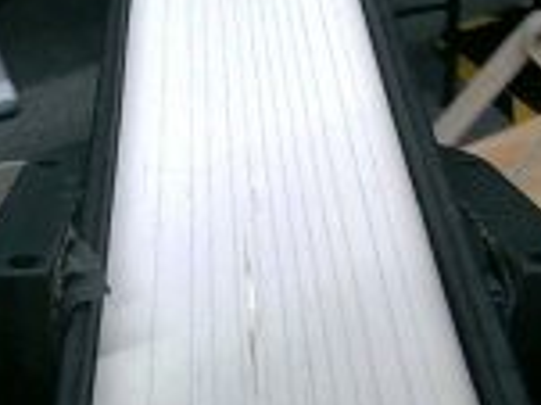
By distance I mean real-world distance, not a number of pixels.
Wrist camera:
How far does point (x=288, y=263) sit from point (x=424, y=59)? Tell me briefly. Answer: It comes to 1.56 metres.
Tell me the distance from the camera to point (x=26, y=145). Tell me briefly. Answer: Approximately 1.50 metres.
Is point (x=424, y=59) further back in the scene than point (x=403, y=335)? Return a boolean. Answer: true
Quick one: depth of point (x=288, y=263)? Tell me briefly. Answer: It's roughly 0.09 metres from the lens.
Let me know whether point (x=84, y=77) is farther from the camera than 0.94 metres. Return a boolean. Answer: true
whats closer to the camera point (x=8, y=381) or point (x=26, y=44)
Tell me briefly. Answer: Point (x=8, y=381) sits closer.
